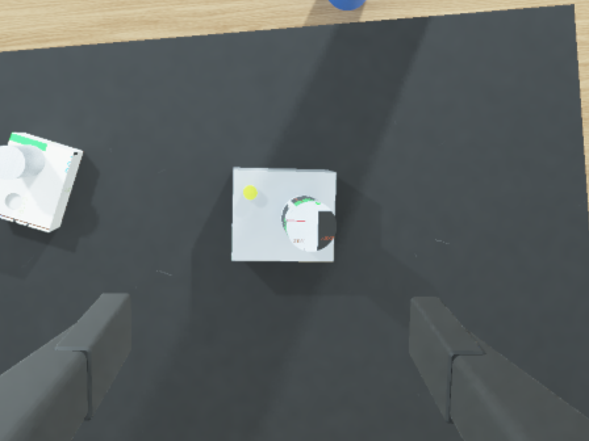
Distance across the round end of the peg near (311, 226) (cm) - 3.8 cm
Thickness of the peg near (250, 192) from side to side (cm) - 1.2 cm
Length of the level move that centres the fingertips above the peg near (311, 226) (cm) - 5.4 cm
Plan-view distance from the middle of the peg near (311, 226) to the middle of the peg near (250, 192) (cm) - 5.0 cm
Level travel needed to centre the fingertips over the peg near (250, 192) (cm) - 0.5 cm
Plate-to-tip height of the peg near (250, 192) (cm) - 1.1 cm
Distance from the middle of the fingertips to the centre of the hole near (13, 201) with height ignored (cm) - 19.5 cm
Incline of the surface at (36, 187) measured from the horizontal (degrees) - 0°
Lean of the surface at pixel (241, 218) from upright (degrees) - 90°
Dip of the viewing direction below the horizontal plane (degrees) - 81°
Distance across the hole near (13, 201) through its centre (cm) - 1.5 cm
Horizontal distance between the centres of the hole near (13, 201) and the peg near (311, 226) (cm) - 24.6 cm
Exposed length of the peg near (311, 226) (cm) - 5.4 cm
